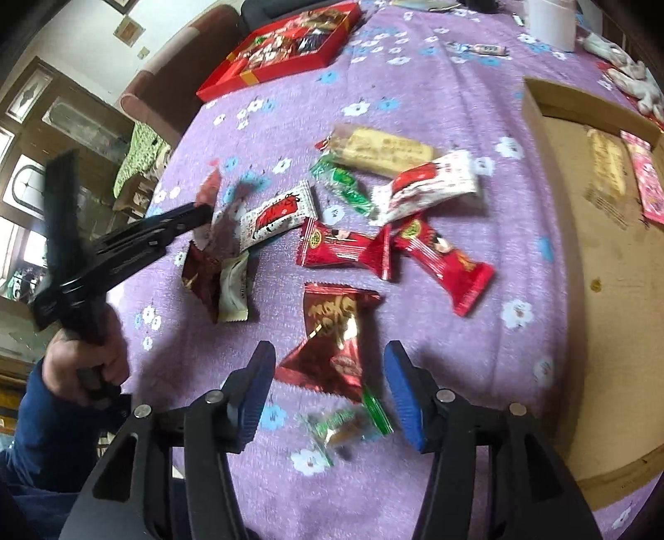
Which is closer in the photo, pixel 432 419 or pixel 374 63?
pixel 432 419

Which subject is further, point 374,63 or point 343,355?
point 374,63

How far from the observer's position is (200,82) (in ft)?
3.054

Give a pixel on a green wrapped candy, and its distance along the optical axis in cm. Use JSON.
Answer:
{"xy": [345, 423], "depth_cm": 13.0}

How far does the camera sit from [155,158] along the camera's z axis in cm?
132.3

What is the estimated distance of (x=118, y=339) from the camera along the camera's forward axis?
156 mm

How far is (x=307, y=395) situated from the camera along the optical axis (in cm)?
15.9

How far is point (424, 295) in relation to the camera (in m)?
0.148

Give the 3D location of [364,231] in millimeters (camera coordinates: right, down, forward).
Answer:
(24, -33, 175)

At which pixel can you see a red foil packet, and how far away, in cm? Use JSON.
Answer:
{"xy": [332, 315], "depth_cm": 14.2}

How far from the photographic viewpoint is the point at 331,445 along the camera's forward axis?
130mm

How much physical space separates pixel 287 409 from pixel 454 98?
0.290m

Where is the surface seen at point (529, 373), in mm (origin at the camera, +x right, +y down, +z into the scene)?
(114, 54, 105)

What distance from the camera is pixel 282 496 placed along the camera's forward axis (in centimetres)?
14.0

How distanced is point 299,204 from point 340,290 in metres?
0.082

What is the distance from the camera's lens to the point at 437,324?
140mm

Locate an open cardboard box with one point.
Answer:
(581, 291)

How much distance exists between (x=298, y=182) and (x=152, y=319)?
226 mm

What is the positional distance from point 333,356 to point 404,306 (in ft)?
0.174

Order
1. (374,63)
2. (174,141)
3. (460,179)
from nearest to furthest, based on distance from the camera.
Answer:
(460,179) < (374,63) < (174,141)
